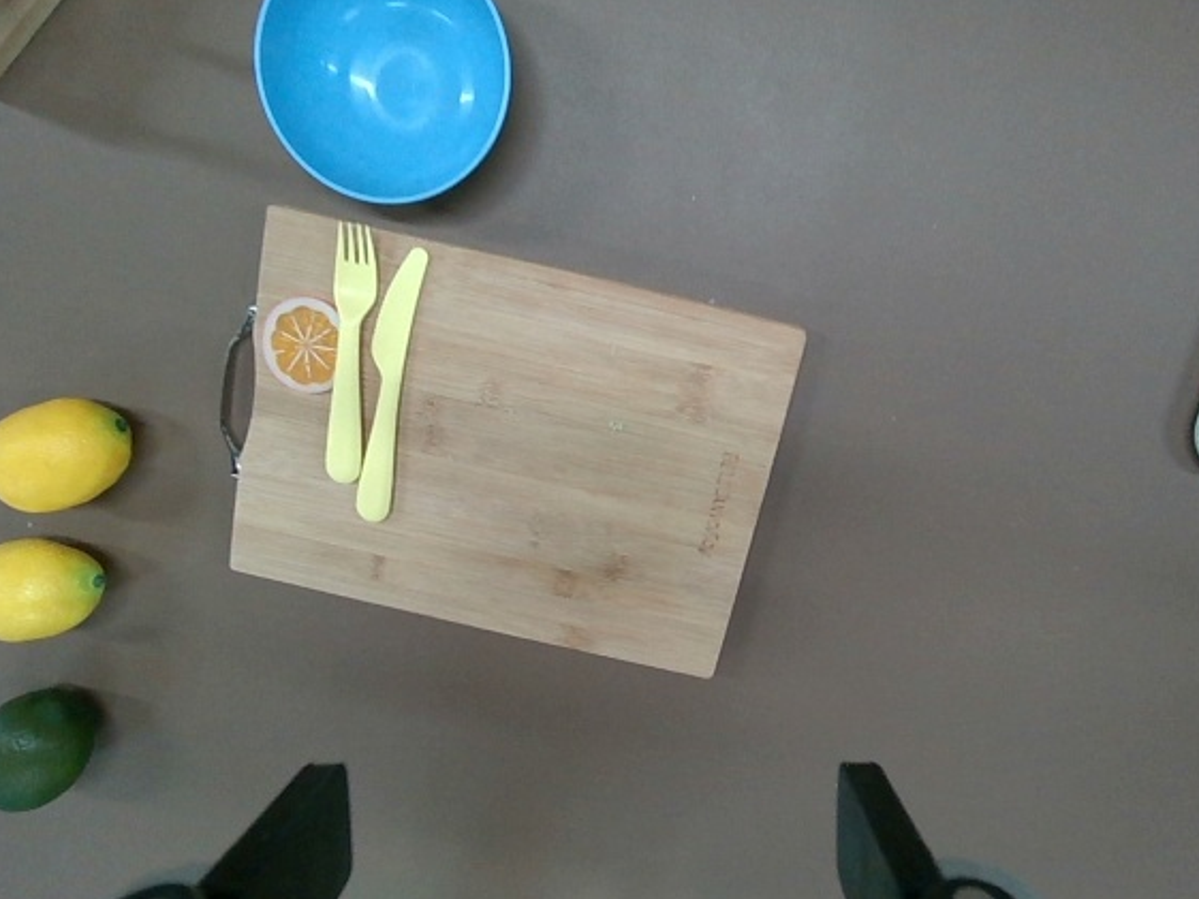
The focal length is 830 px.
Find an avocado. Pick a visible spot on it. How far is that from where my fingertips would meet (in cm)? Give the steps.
Where the fingertips would meet: at (595, 781), depth ~ 16.4 cm
Avocado: at (39, 748), depth ~ 53.0 cm
Forward = object depth - fingertip depth = 53.0 - 16.4 = 36.6 cm
Right of the fingertips ~ -38.3 cm
Down from the fingertips ~ 11.9 cm
Straight-line distance = sqrt(forward**2 + right**2 + down**2) = sqrt(36.6**2 + (-38.3)**2 + 11.9**2) = 54.3 cm
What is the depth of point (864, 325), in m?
0.506
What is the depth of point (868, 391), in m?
0.516
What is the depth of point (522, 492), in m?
0.525
